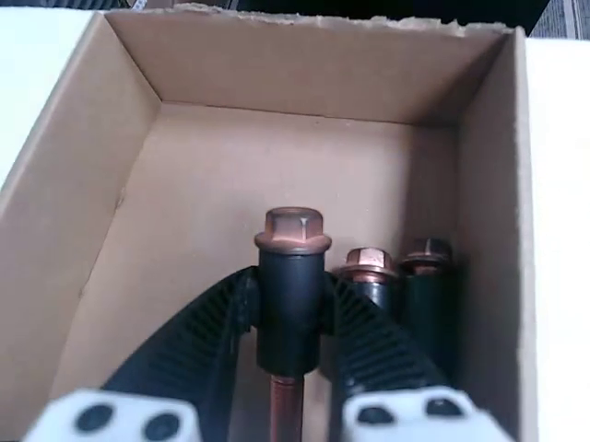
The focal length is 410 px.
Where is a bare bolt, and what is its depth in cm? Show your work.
Position in the image: (430, 253)
Endpoints: (406, 255), (452, 255)
Span in pixels = 452 − 406 = 46 px
True span ≈ 1.5 cm
Distance from the camera = focal length × true span / span in pixels = 410 × 1.5 / 46 = 13.4 cm
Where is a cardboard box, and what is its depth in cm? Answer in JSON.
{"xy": [194, 119], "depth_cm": 19.6}
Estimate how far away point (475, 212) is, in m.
0.143
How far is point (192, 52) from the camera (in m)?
0.166
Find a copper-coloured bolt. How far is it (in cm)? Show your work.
Position in the image: (293, 229)
Endpoints: (293, 207), (293, 254)
Span in pixels = 254 − 207 = 47 px
True span ≈ 1.4 cm
Distance from the camera = focal length × true span / span in pixels = 410 × 1.4 / 47 = 12.2 cm
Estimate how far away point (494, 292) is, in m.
0.117
